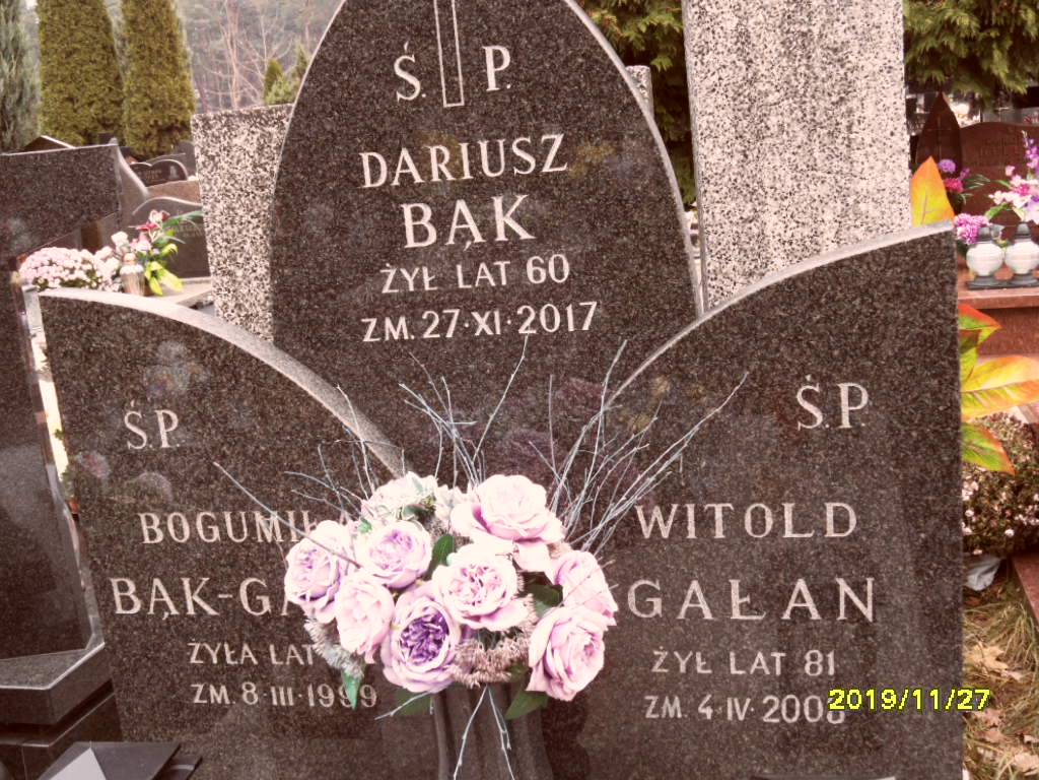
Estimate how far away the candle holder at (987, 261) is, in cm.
475.0
